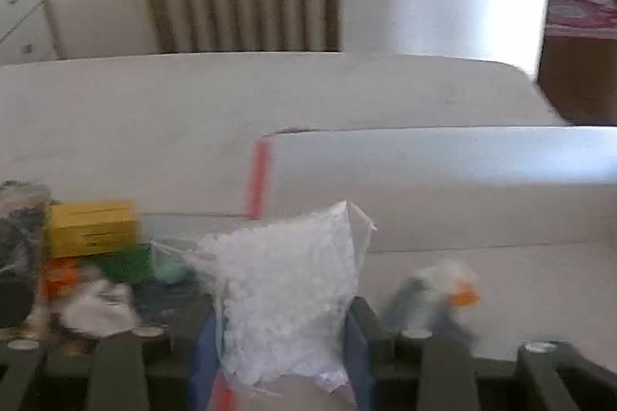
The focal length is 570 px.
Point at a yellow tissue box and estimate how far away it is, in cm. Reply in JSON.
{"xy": [103, 225], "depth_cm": 42.5}
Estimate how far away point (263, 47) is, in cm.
133.3
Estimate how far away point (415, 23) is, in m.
1.332
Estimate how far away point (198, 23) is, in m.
1.299
